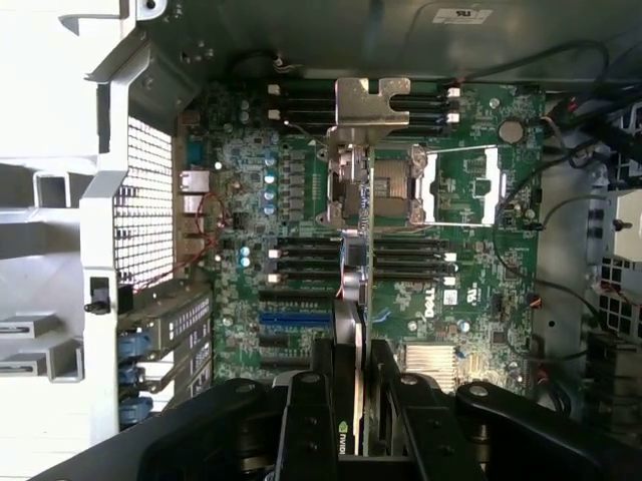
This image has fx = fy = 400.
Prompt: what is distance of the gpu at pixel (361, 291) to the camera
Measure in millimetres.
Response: Around 152 mm.

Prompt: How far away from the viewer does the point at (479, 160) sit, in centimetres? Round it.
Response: Around 33 cm.

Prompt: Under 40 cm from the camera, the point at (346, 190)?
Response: Yep.

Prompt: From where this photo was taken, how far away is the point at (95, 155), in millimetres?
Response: Around 362 mm.

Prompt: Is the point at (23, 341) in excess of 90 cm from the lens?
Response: Nope.

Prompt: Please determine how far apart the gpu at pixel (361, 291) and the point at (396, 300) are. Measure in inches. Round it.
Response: Around 8 in.

